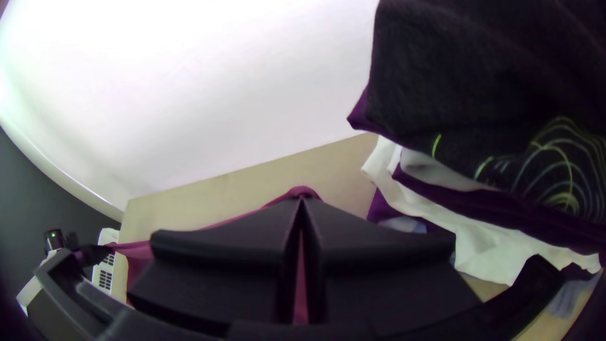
1. please estimate depth for the spot at x=442, y=189
Give it in centimeters.
Around 8.9 centimeters
2. From the camera's point of view, is the spot at x=190, y=208 more than 90 centimeters away?
Nope
3. Find the distance between the spot at x=280, y=83 and the camera. Give it in centimeters.
Around 30.5 centimeters
4. need distance the spot at x=286, y=91 to the spot at x=190, y=208
Give it in centimeters.
Around 30.7 centimeters
5. Does the spot at x=364, y=37 or the spot at x=286, y=91 sit farther from the camera?
The spot at x=286, y=91
6. Which is the more faraway one, the spot at x=337, y=96 or the spot at x=459, y=258?
The spot at x=337, y=96
